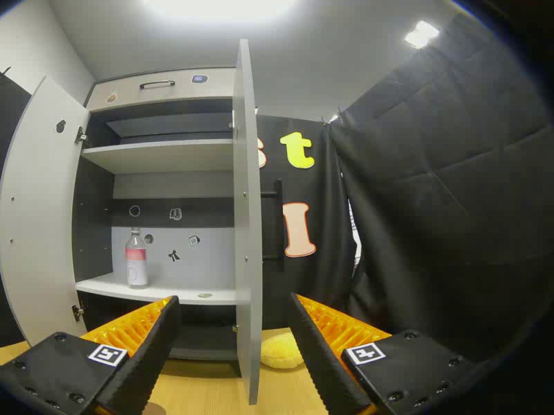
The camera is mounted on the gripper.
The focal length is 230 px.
What's the distance from my viewpoint to point [179, 206]? In inches, please. Roughly is fine. Say it as you would aloud.

Twenty-eight inches

the depth at point [344, 140]? In inches, please. Roughly is fine. Say it as you would aloud.

Forty-six inches

Find out if point [279, 309] is farther than 20 inches from the camera

Yes

Pick the nearer of point [378, 204] and point [329, 64].

Point [378, 204]

Depth estimate for point [334, 64], please. In inches, please. Roughly is fine. Say it as you would aloud.

Fifty-two inches

Can you tell how far point [235, 365] is from the camera? In inches, please. Roughly is fine. Say it as you would aloud.

Twenty inches

